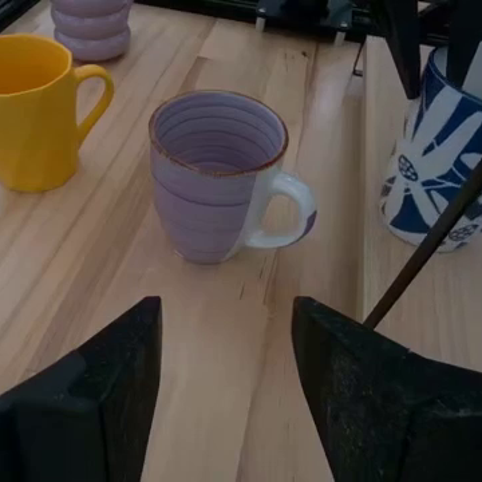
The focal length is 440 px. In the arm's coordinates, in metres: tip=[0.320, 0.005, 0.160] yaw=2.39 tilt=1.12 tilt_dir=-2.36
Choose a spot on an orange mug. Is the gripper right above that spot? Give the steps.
Orange mug: at (28, 103)
Going straight down, the gripper lands: below the image
Offset right in the image: about -0.120 m
Offset up in the image: about 0.212 m
Image right, in the arm's axes = (cos(yaw), sin(yaw)) = (cos(2.39), sin(2.39)) = (-0.731, 0.683)
Image up, in the arm's axes = (-sin(yaw), cos(yaw)) = (-0.683, -0.731)
Move = offset right * image right + offset up * image up = -0.120 * (-0.731, 0.683) + 0.212 * (-0.683, -0.731) = (-0.057, -0.237) m
Goal = tip + move = (0.320, 0.005) + (-0.057, -0.237) = (0.263, -0.232) m
Distance to move = sqrt((-0.057)^2 + (-0.237)^2) = 0.244 m
Lined up (within 0.02 m)? 0.244 >= 0.02, so no
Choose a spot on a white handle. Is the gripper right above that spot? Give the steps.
White handle: at (301, 198)
Going straight down, the gripper lands: below the image
Offset right in the image: about 0.060 m
Offset up in the image: about 0.139 m
Image right, in the arm's axes = (cos(yaw), sin(yaw)) = (cos(2.39), sin(2.39)) = (-0.731, 0.683)
Image up, in the arm's axes = (-sin(yaw), cos(yaw)) = (-0.683, -0.731)
Move = offset right * image right + offset up * image up = 0.060 * (-0.731, 0.683) + 0.139 * (-0.683, -0.731) = (-0.139, -0.061) m
Goal = tip + move = (0.320, 0.005) + (-0.139, -0.061) = (0.181, -0.056) m
Distance to move = sqrt((-0.139)^2 + (-0.061)^2) = 0.152 m
Lined up (within 0.02 m)? 0.152 >= 0.02, so no
